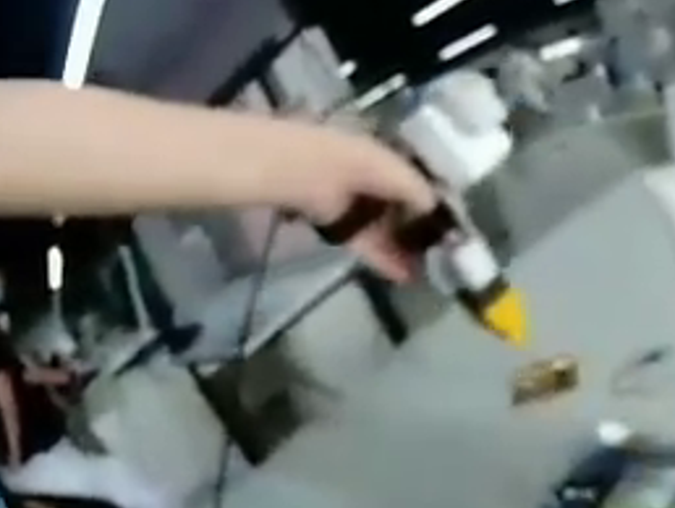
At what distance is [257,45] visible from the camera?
2.201 feet

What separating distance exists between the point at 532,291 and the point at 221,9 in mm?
581

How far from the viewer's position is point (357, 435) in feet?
1.838

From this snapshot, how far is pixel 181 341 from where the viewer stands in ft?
3.127

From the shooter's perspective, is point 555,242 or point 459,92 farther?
point 555,242

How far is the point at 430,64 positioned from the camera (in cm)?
422.7

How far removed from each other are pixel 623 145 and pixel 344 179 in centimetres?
250.6

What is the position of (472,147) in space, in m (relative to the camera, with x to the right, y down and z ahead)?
(0.087, -0.074, 0.367)

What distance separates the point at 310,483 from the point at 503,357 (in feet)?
0.778

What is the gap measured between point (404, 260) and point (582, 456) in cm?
18.8

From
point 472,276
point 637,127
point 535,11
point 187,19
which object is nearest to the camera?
point 472,276

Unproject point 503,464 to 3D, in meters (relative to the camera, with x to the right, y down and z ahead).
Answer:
(0.120, 0.154, 0.372)

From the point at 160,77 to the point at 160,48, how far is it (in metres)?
0.052

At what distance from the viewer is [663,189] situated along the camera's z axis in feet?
0.636

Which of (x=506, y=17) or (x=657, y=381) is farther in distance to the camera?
(x=506, y=17)

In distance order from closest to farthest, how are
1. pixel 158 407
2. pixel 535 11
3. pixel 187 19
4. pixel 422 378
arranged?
1. pixel 422 378
2. pixel 187 19
3. pixel 158 407
4. pixel 535 11

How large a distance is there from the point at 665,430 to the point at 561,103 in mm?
3099

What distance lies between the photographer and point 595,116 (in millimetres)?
2622

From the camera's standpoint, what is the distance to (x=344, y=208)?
378 millimetres

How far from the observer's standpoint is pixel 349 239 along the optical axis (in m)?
0.391

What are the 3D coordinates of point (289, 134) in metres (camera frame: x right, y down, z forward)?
(-0.034, -0.078, 0.358)

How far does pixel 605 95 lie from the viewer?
2869 millimetres

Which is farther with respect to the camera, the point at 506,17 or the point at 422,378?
the point at 506,17
